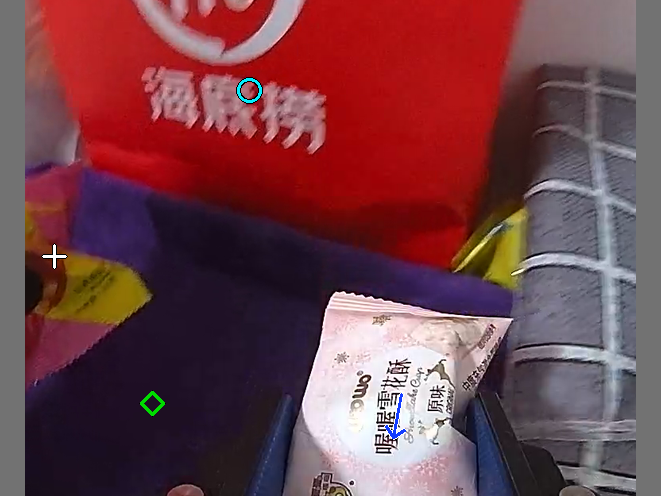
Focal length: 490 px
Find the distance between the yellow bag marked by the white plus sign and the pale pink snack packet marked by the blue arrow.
0.146 m
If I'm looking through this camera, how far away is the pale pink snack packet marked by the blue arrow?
0.103 m
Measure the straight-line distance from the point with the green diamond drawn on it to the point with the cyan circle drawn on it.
0.141 m
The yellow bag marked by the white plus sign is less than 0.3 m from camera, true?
yes
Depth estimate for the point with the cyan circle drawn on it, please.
0.195 m
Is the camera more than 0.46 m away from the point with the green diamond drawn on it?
no
